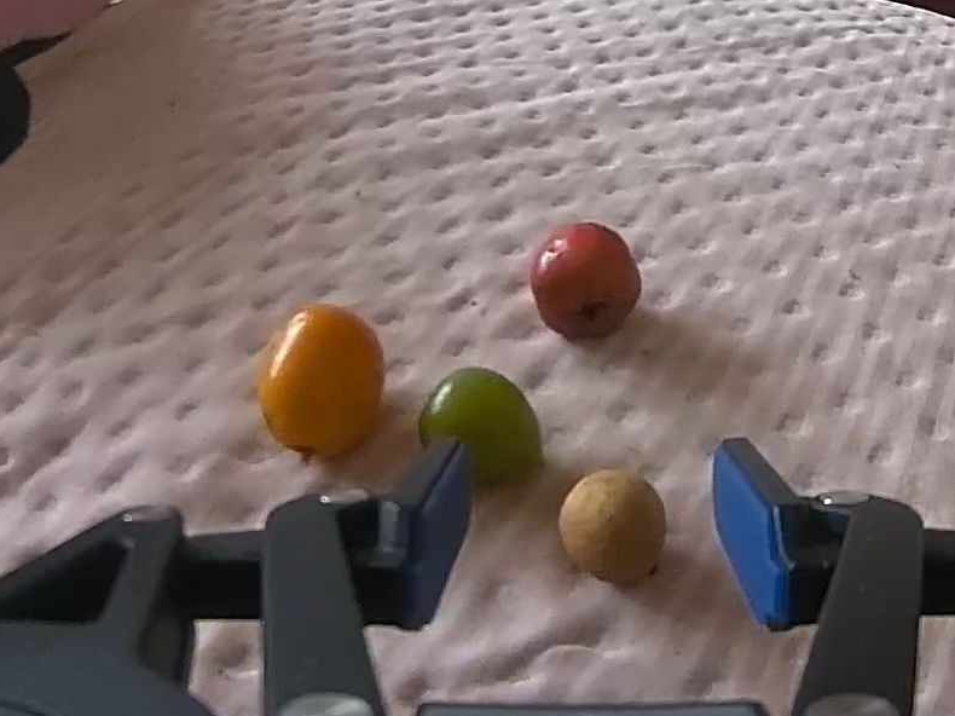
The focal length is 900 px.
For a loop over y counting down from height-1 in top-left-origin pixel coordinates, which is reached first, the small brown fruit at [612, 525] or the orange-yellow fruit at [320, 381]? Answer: The small brown fruit.
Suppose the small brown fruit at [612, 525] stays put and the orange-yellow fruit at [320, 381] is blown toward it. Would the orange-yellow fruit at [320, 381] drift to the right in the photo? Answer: Yes.
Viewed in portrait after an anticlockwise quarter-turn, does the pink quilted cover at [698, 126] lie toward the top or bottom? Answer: Top.
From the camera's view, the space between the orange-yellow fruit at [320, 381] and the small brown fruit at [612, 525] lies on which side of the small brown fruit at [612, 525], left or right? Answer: Left.
